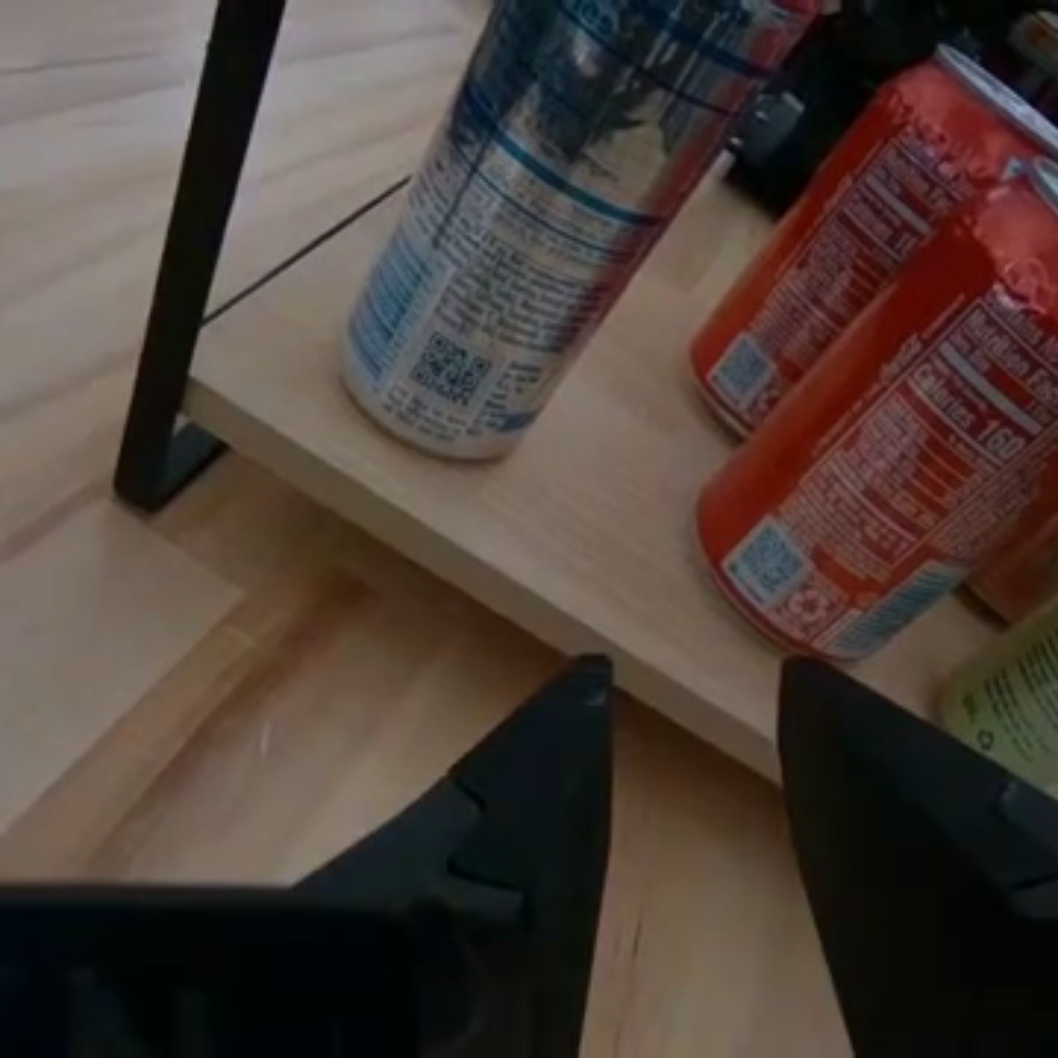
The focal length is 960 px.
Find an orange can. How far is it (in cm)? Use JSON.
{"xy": [944, 136], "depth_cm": 25.3}
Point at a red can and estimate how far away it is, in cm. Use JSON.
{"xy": [1009, 365], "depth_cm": 19.6}
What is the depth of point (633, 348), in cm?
33.1
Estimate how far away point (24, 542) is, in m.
0.213
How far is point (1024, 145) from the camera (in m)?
0.252
